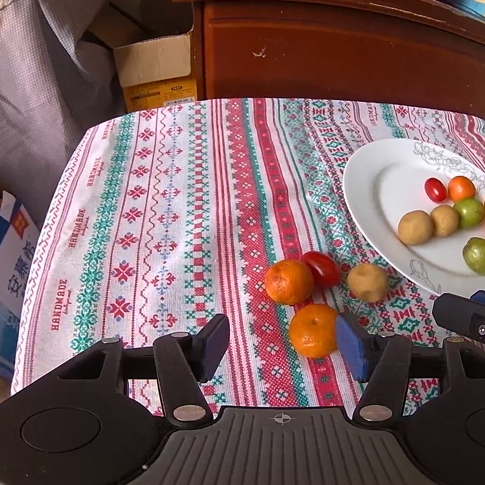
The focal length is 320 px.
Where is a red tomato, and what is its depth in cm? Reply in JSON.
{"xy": [324, 268], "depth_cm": 21.2}
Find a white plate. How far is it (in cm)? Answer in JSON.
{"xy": [385, 173], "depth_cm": 29.6}
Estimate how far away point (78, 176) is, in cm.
26.5
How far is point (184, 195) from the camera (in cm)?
26.4
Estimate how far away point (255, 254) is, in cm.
23.4
